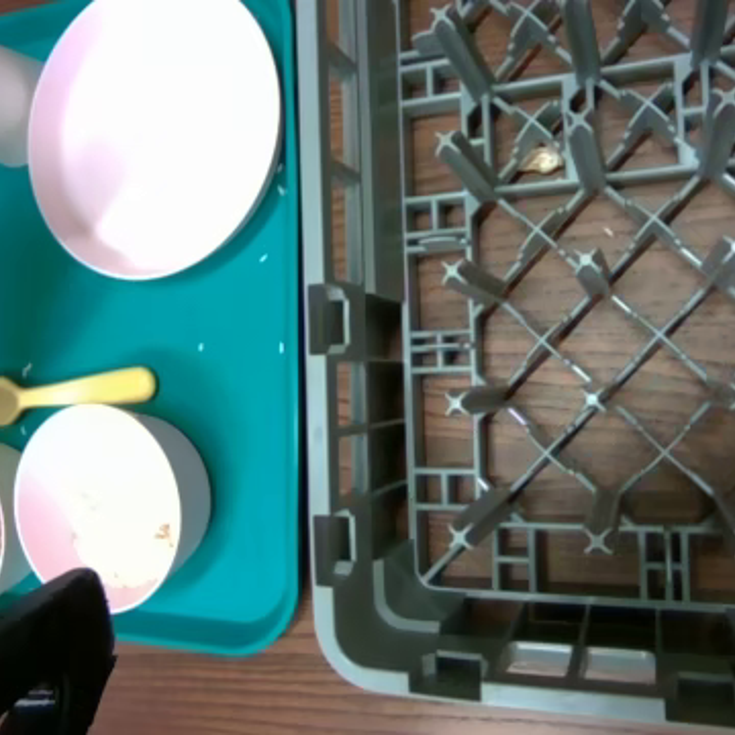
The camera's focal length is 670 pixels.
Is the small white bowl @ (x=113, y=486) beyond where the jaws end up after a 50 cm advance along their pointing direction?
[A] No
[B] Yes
A
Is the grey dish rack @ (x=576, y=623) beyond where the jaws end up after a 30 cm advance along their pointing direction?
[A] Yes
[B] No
B
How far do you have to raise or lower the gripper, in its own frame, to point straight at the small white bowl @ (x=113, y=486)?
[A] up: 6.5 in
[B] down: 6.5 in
B
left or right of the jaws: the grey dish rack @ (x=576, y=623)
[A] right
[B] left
A
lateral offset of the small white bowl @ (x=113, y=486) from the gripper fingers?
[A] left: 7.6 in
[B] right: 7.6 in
A
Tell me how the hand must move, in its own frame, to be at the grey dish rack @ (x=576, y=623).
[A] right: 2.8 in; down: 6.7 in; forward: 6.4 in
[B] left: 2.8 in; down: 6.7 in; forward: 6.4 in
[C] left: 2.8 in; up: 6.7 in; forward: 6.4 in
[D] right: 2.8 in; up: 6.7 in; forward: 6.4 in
A
